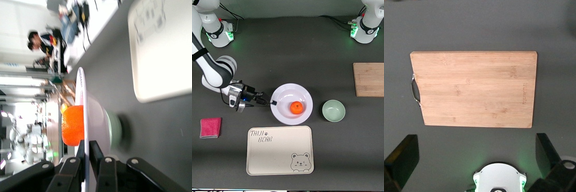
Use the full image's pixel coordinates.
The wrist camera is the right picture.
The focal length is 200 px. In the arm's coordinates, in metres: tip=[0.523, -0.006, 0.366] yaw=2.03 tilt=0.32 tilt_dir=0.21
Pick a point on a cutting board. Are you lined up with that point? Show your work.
Cutting board: pixel (474, 89)
Going straight down, the gripper lands at: (498, 37)
Gap right in the picture ≈ -0.065 m
Gap up in the picture ≈ -0.143 m
Picture right, in the arm's axes = (cos(yaw), sin(yaw)) = (cos(2.03), sin(2.03)) = (-0.443, 0.896)
Picture up, in the arm's axes = (-sin(yaw), cos(yaw)) = (-0.896, -0.443)
Move = gap right × picture right + gap up × picture up = -0.065 × (-0.443, 0.896) + (-0.143) × (-0.896, -0.443) = (0.157, 0.005) m
Target = tip + move = (0.523, -0.006) + (0.157, 0.005) = (0.680, -0.001) m
Distance to move = √(0.157² + 0.005²) = 0.157 m
Lined up (within 0.02 m)? 0.157 ≥ 0.02, so no
